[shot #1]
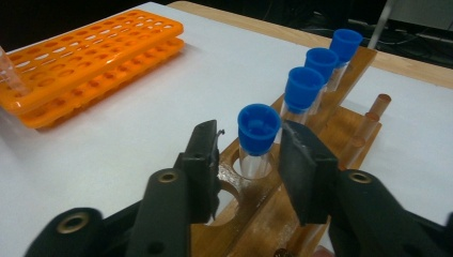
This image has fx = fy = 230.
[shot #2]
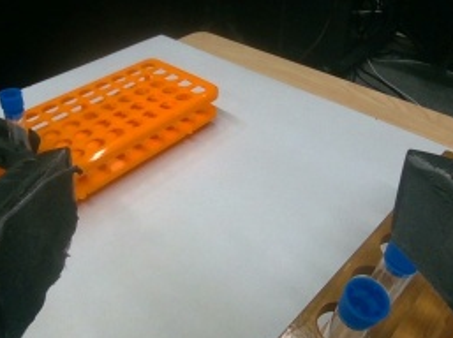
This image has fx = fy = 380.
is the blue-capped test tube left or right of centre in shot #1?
right

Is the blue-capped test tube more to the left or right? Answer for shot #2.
left

